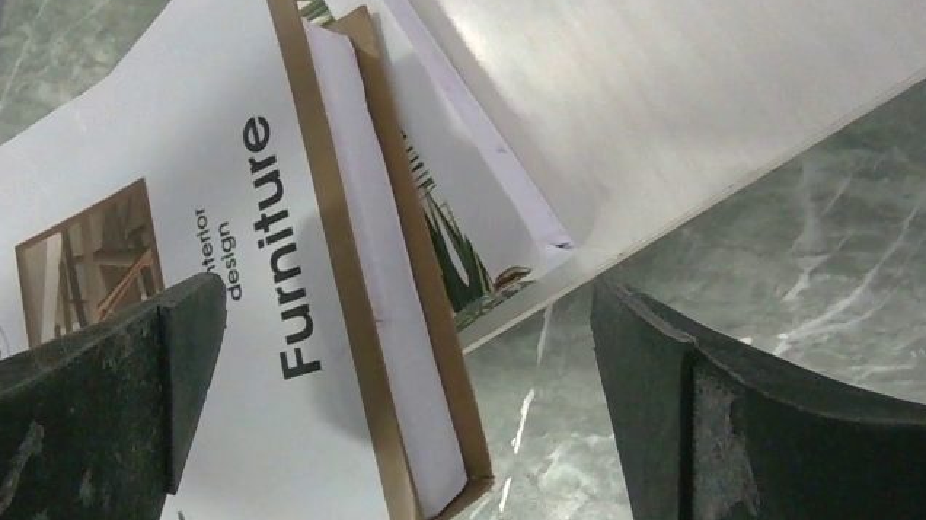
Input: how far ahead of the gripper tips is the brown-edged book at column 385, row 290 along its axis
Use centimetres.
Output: ~0.9 cm
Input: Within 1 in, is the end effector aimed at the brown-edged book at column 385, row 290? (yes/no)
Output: Yes
